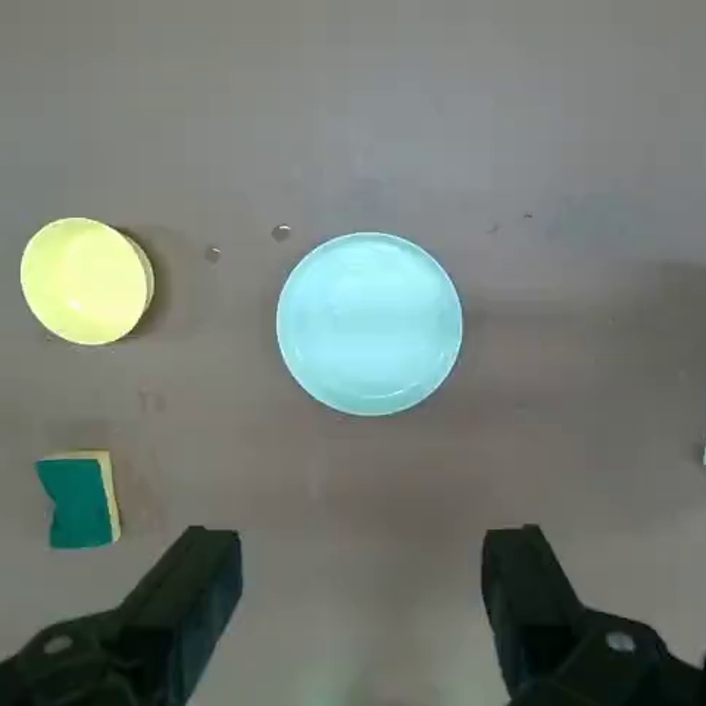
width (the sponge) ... 6.3 cm
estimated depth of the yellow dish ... 56.9 cm
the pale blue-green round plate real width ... 18.3 cm
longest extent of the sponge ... 10.8 cm
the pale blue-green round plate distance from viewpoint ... 57.5 cm
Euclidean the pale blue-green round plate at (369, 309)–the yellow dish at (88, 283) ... 28.4 cm
